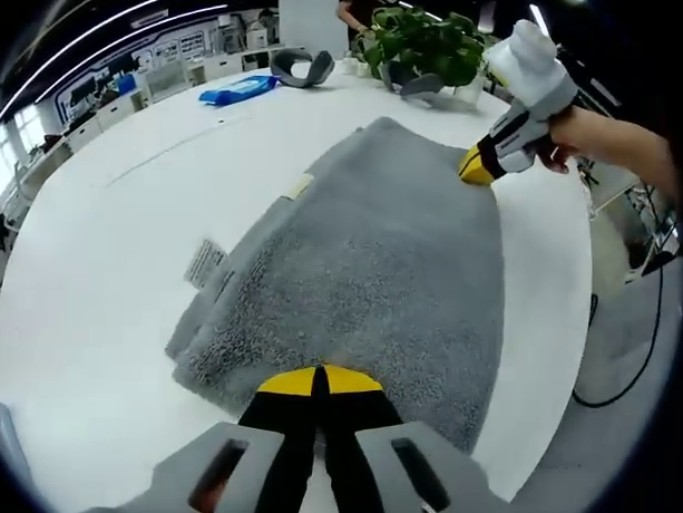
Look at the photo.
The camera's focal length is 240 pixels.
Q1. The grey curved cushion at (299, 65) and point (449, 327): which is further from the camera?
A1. The grey curved cushion at (299, 65)

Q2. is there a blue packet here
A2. Yes

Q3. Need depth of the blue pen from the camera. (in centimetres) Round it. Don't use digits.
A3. No blue pen in view

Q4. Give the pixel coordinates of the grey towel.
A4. (371, 257)

